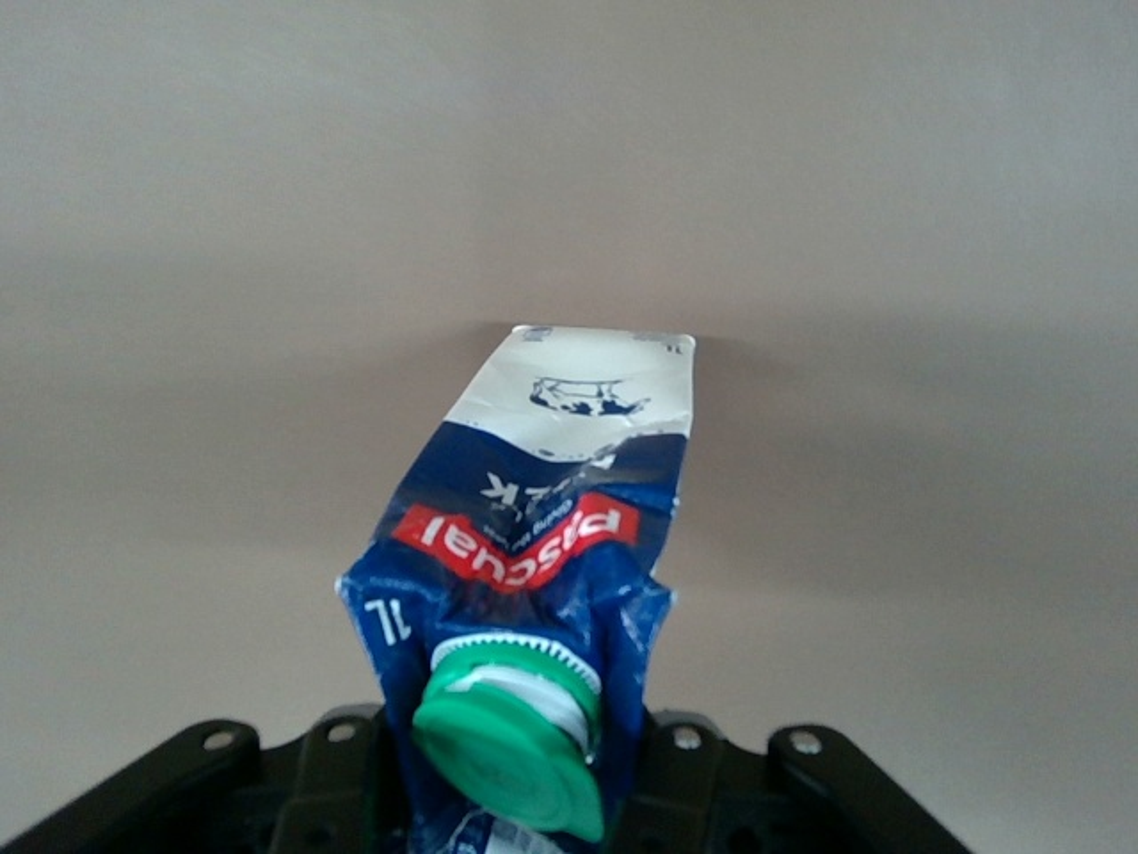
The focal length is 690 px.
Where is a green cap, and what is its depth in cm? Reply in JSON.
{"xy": [507, 719], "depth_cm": 10.1}
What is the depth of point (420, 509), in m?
0.130
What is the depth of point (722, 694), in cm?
38.6
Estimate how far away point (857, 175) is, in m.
0.290
